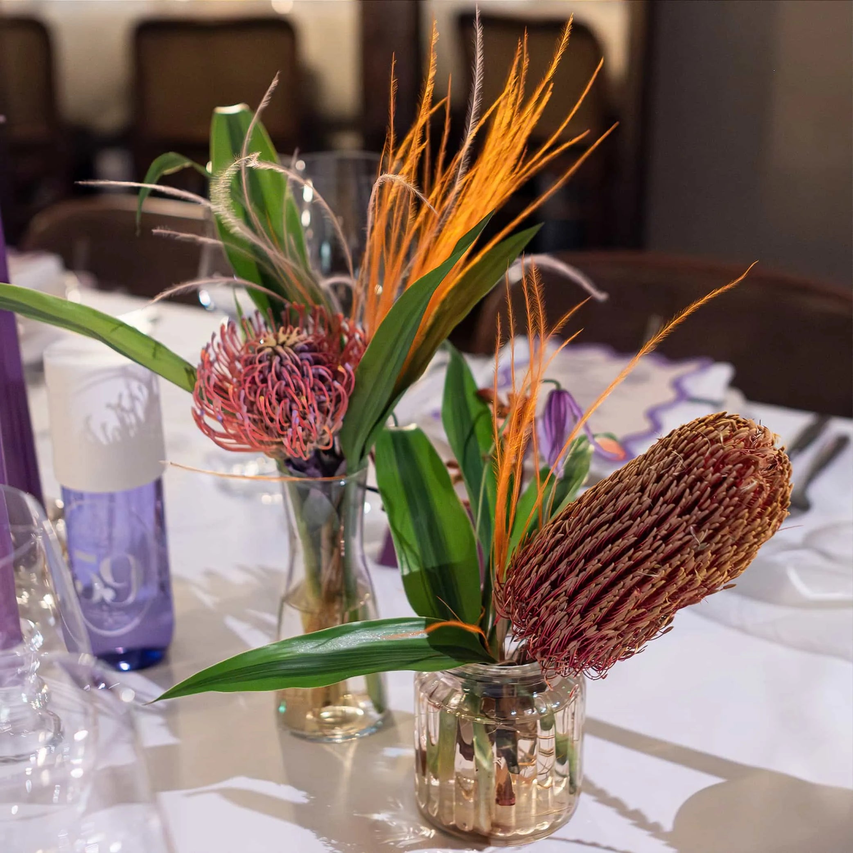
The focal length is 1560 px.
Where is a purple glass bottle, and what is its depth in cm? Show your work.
Pixel: (113, 498)
Edges: (90, 342), (136, 667)
Apparent size = √((136 - 90)² + (667 - 342)²) = 328 px
True size ≈ 20.5 cm
Distance = focal length · true size / apparent size = 1560 · 20.5 / 328 = 97.5 cm
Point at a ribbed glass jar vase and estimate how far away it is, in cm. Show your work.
Pixel: (498, 750)
Edges: (484, 665), (512, 845)
Apparent size = √((512 - 484)² + (845 - 665)²) = 182 px
True size ≈ 9.5 cm
Distance = focal length · true size / apparent size = 1560 · 9.5 / 182 = 81.4 cm
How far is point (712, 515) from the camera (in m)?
0.718
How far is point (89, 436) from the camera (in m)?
0.925
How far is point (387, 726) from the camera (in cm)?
93.2
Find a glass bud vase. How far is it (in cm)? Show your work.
Pixel: (328, 604)
Edges: (323, 479), (333, 739)
Apparent size = √((333 - 323)² + (739 - 479)²) = 260 px
True size ≈ 15.3 cm
Distance = focal length · true size / apparent size = 1560 · 15.3 / 260 = 91.8 cm
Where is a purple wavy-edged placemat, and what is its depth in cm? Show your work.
Pixel: (648, 413)
Edges: (433, 410), (689, 395)
Apparent size = √((689 - 433)² + (410 - 395)²) = 256 px
True size ≈ 20.6 cm
Distance = focal length · true size / apparent size = 1560 · 20.6 / 256 = 125.5 cm
